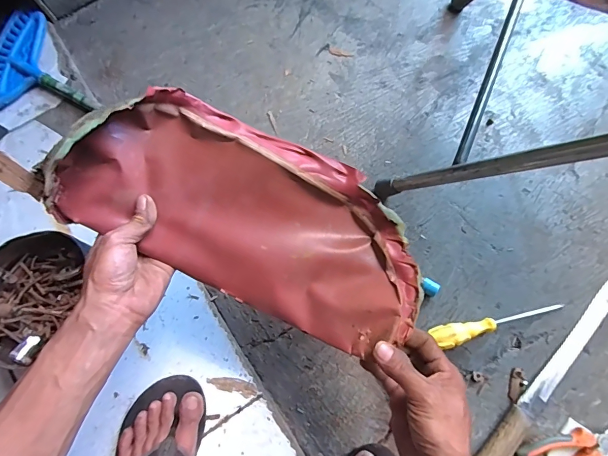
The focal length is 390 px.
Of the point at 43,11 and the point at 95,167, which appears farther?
the point at 43,11

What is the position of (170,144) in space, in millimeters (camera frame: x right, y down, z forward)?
(-141, -88, 408)

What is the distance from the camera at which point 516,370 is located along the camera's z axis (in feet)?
1.857

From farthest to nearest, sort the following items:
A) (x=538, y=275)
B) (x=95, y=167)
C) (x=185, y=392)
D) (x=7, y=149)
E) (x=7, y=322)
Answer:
1. (x=7, y=149)
2. (x=538, y=275)
3. (x=185, y=392)
4. (x=7, y=322)
5. (x=95, y=167)

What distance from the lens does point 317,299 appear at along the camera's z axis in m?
0.417

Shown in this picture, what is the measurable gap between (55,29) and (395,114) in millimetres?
653

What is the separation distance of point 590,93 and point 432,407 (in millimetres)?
648

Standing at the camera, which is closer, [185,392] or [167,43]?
[185,392]

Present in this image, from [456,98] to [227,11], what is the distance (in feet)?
1.504

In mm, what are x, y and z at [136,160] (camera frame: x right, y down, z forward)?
(-175, -70, 403)

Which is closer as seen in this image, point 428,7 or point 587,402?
point 587,402

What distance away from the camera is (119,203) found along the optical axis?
404mm

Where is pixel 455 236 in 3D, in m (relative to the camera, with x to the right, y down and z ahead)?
(0.244, 0.013, 0.619)

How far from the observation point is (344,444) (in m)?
0.557

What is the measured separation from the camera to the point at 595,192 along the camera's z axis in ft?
2.067

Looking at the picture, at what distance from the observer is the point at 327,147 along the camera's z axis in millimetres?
662

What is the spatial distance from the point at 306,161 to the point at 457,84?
0.427 m

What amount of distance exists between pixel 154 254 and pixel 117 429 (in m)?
0.311

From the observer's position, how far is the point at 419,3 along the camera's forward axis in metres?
0.726

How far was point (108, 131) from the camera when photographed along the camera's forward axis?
38.3 centimetres

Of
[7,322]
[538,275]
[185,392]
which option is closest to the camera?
[7,322]

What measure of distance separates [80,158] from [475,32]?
69.6 centimetres

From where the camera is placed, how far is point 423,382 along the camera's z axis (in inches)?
13.91
